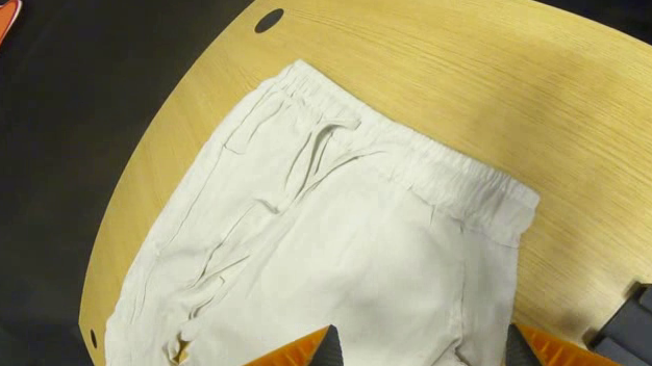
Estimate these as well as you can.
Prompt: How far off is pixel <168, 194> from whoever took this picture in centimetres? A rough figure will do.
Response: 41 cm.

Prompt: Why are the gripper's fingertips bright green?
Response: They aren't green; they're orange and black.

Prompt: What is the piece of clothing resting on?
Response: A wooden table.

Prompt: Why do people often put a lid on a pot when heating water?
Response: A lid traps heat and steam, so the water boils faster and uses less energy.

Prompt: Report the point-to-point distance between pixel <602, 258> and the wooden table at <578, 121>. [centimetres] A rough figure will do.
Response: 11 cm.

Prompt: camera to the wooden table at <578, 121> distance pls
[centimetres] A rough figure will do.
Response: 17 cm.

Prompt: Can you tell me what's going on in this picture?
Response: A pair of white drawstring pants or shorts with an elastic waistband lies on a light wooden table with a curved edge, with orange and black gripper fingers at the bottom of the view.

